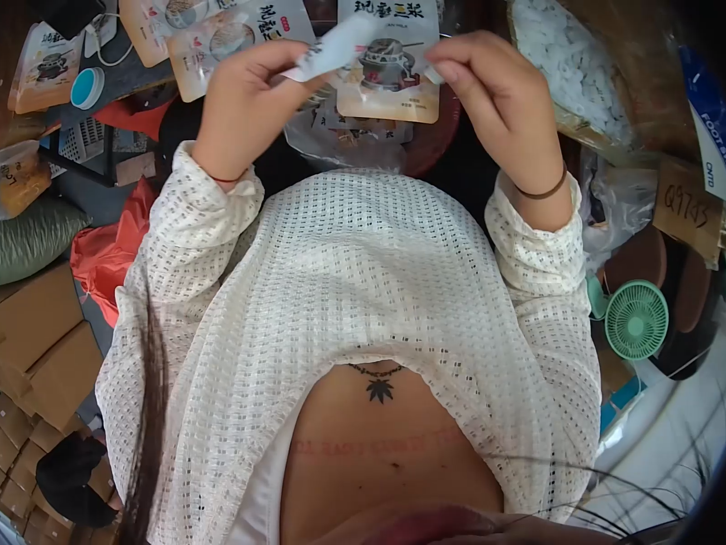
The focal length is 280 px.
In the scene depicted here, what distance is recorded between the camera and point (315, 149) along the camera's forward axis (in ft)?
1.452

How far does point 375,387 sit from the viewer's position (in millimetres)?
203

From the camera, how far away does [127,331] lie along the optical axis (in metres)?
0.194

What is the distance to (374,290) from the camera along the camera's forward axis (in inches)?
9.51

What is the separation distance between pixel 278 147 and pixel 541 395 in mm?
476

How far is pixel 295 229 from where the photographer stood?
1.021ft

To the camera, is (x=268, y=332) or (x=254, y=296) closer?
(x=268, y=332)

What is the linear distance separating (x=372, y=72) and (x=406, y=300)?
0.690ft

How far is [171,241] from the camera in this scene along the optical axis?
20.7 cm

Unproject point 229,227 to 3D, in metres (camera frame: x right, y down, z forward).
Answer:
(-0.122, -0.042, 0.237)

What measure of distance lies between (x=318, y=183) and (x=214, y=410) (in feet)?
0.930

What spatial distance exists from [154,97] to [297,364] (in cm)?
71.5

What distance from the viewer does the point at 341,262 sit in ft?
0.851

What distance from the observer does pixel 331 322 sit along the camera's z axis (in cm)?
21.5

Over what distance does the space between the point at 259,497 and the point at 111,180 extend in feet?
3.962

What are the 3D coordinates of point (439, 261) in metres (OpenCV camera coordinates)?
(0.080, -0.011, 0.286)

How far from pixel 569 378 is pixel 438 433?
0.465 ft

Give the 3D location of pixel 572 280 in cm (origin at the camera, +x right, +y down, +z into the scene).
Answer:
(24.4, 0.9, 25.8)

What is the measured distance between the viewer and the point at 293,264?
273 mm
